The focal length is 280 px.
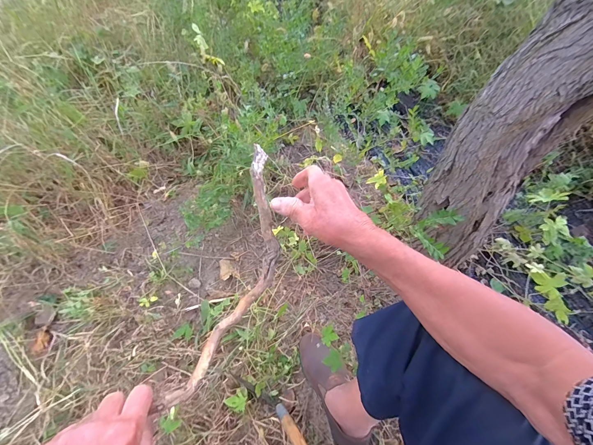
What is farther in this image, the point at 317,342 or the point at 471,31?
the point at 471,31

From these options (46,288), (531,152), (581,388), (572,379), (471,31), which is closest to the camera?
(581,388)

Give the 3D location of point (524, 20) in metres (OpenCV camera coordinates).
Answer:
(1.114, -0.985, 1.385)

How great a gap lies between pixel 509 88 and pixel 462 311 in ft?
1.602

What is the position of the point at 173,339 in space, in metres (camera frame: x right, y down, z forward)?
(-0.336, 0.321, 0.778)

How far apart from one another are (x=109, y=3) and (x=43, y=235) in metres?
1.193

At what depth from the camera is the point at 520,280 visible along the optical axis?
997 mm

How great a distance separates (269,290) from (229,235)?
251 mm

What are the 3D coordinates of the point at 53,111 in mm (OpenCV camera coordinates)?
(-818, -373, 954)

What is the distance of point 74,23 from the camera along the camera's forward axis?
131.1 centimetres

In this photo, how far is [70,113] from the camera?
1.017 m

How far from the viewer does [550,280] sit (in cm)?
88.2

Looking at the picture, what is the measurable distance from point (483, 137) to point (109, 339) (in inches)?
40.83

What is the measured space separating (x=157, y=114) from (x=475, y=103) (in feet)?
3.429

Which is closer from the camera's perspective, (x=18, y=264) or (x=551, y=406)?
(x=551, y=406)

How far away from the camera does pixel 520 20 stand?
1.404 meters

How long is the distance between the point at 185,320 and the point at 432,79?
5.697 ft

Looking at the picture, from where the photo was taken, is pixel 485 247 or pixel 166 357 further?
pixel 485 247

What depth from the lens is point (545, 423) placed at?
27.0 cm

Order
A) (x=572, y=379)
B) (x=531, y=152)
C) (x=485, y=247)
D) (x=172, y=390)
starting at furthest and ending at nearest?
(x=485, y=247)
(x=531, y=152)
(x=172, y=390)
(x=572, y=379)

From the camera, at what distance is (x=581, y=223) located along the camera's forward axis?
4.183ft

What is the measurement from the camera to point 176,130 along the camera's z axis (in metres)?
1.125

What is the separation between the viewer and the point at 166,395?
1.048ft
